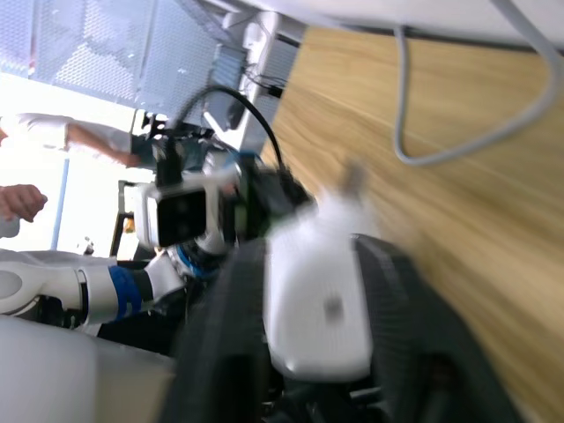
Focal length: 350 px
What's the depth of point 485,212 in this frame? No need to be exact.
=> 28 cm
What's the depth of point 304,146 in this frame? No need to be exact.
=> 55 cm
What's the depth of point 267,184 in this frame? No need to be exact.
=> 24 cm
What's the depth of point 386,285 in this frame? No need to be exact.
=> 8 cm
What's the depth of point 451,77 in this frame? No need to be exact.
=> 33 cm
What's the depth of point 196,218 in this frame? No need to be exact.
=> 25 cm
